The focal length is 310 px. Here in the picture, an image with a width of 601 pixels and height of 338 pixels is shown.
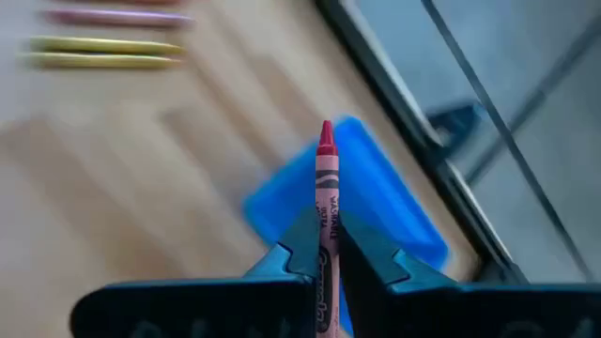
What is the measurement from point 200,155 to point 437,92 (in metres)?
1.50

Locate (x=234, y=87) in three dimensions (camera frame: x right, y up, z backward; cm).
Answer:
(-6.1, 7.0, -26.0)

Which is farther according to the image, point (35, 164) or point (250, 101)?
point (250, 101)

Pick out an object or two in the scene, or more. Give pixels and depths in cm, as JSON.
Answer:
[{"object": "blue basket", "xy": [377, 203], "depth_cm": 24.7}, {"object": "red crayon", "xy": [327, 178], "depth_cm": 10.9}]

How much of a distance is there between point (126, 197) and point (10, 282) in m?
0.08

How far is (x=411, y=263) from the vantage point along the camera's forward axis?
0.07 metres

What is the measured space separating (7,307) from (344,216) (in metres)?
0.23

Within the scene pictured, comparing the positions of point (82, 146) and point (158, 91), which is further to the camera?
point (158, 91)

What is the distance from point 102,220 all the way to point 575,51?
110.16 inches

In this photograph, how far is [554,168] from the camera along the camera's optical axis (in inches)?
72.44

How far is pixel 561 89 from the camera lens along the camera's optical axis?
193.5cm

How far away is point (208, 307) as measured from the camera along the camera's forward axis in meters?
0.04

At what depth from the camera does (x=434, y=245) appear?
26.3 centimetres

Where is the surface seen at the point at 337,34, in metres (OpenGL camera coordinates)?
(0.031, 0.134, -0.303)

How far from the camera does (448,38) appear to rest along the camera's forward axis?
1.57 m

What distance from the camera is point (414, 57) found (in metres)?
1.46

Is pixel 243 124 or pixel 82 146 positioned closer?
pixel 82 146

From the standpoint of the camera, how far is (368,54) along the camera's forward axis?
0.995ft
